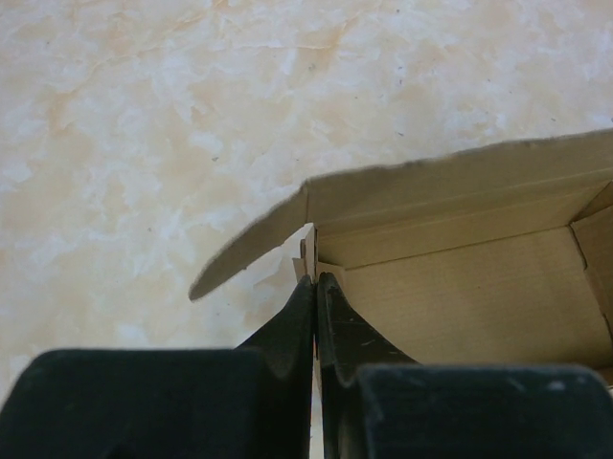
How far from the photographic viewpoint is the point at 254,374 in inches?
1.31

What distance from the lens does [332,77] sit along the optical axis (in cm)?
30.5

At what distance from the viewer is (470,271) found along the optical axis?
254mm

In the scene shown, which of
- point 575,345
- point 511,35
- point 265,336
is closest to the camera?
point 265,336

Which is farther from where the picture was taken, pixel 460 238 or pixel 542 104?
pixel 542 104

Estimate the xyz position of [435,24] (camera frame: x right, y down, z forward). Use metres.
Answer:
(0.101, -0.161, 0.319)

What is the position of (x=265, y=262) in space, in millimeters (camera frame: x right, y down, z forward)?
(-25, 21, 262)

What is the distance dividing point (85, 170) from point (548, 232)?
1.016 ft

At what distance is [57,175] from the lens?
285 mm

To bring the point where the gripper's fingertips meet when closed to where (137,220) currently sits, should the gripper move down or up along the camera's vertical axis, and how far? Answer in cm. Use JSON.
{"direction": "up", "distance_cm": 2.5}

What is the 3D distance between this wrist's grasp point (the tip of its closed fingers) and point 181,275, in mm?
140

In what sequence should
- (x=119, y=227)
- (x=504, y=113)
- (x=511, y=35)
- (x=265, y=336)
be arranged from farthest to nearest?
(x=511, y=35) → (x=504, y=113) → (x=119, y=227) → (x=265, y=336)

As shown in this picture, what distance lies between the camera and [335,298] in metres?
0.117

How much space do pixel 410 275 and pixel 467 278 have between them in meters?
0.036

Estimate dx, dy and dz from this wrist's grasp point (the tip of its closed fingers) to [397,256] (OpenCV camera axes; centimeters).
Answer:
(5.2, -0.2, 10.6)

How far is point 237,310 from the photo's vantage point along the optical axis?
0.254 meters

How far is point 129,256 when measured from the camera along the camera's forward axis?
26.6 cm

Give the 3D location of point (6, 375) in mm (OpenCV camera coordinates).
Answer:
(-176, 86, 246)

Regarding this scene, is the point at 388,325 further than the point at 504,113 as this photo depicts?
No

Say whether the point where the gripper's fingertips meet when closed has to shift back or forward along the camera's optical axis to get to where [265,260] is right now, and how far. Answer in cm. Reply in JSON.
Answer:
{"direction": "forward", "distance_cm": 11.3}

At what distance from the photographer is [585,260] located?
9.91 inches

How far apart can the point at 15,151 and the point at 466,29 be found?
0.344 metres

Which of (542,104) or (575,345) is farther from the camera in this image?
(542,104)

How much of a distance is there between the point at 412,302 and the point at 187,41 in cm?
25.4

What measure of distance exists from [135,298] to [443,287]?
19.0 centimetres

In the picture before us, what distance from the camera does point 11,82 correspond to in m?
0.310

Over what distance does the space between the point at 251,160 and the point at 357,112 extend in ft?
0.274
